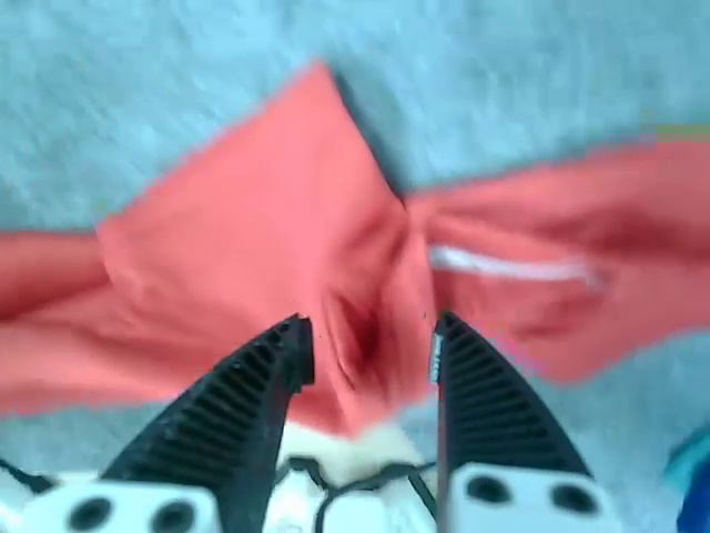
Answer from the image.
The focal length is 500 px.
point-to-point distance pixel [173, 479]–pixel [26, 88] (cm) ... 16.0
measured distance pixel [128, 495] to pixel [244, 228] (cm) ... 13.7
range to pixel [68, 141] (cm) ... 18.7
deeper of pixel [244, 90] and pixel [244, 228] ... pixel [244, 228]
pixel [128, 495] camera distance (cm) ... 7.5
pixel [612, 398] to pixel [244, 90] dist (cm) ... 21.4
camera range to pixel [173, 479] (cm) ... 8.1
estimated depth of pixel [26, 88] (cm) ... 17.8
